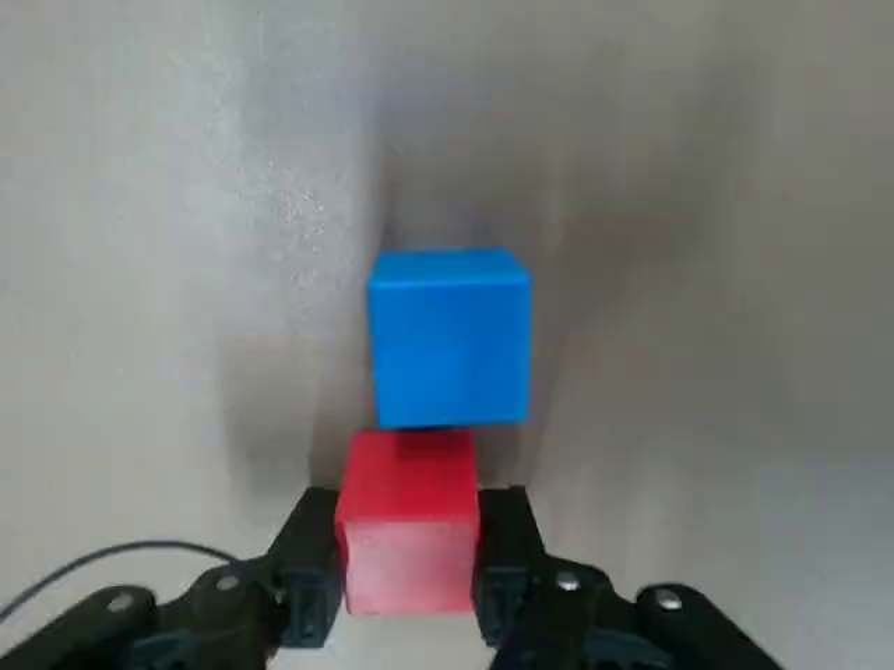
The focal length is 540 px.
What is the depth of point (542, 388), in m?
0.16
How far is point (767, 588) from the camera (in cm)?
19.3
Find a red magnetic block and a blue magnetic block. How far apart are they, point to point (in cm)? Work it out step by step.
Red magnetic block: pixel (408, 499), depth ≈ 12.6 cm
Blue magnetic block: pixel (449, 310), depth ≈ 11.6 cm
Gap in the image plane ≈ 4.4 cm
Depth gap = 12.6 - 11.6 = 1.0 cm
Straight-line distance = sqrt(gap in the image plane^2 + depth gap^2) = sqrt(4.4^2 + 1.0^2) = 4.5 cm
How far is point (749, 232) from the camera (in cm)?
15.0
